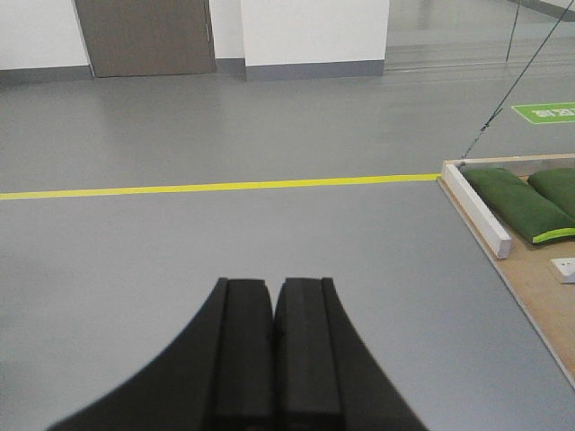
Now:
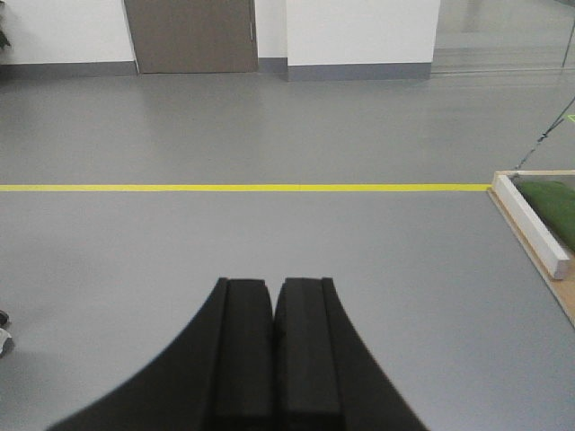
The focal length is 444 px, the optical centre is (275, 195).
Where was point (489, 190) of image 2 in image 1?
[438, 179]
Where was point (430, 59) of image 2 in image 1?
[383, 57]
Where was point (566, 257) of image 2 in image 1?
[508, 237]
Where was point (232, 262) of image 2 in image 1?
[194, 260]
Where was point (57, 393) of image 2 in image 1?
[20, 399]
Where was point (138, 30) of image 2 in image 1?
[92, 33]
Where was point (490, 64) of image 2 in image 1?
[439, 60]
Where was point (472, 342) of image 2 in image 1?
[424, 321]
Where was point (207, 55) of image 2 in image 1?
[163, 57]
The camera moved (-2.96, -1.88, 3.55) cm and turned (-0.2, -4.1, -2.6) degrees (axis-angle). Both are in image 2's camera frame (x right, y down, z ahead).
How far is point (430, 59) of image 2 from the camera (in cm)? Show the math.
Match in image 1: (383, 57)
Lens distortion: small
With the camera's turn undone = (383, 57) rotated by (0.2, 4.1, 2.6) degrees = (424, 58)
Shift in x = 424 − 430 = -6 px, too small to triangulate
Depth ≈ 295.0 cm
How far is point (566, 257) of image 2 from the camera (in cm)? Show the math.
Match in image 1: (508, 237)
Lens distortion: small
With the camera's turn undone = (508, 237) rotated by (0.2, 4.1, 2.6) degrees = (548, 249)
Shift in x = 548 − 566 = -18 px
Pixels from centre = 548 − 275 = 273 px
Depth = (focal length × move right − pixels from centre × move ahead) ÷ shift = (444 × (-2.96) − 273 × 3.55) ÷ (-18) = (-1314.24 − 969.15) ÷ (-18) = -2283.39 ÷ (-18) = 126.9 cm
